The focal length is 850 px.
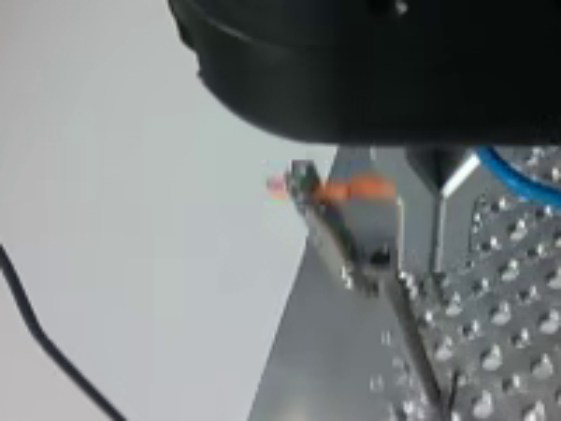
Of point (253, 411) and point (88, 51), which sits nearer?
point (253, 411)

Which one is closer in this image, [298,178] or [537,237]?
[298,178]

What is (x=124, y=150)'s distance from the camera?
0.460 m

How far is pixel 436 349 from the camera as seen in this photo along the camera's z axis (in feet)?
1.133

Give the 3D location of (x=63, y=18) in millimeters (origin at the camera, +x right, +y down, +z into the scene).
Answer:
(-130, -116, 534)

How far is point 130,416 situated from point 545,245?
192mm

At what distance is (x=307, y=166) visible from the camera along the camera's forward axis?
20.6cm

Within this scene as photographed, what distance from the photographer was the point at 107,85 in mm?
491

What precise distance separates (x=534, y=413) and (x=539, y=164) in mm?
113

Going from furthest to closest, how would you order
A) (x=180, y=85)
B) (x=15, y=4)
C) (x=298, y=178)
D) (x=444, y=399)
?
(x=15, y=4)
(x=180, y=85)
(x=444, y=399)
(x=298, y=178)

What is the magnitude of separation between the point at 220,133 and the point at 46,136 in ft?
0.329

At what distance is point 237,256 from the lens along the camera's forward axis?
0.403m

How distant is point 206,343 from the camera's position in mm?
383

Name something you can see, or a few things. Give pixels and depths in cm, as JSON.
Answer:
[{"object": "clip", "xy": [332, 217], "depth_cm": 21.9}, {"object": "thin post", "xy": [413, 341], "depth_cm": 28.1}]

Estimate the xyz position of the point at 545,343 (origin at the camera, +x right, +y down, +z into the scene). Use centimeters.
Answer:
(10.5, 5.3, 33.1)

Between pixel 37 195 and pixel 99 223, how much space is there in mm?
43

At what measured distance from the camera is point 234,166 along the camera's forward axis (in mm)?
433

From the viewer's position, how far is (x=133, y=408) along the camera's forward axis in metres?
0.377
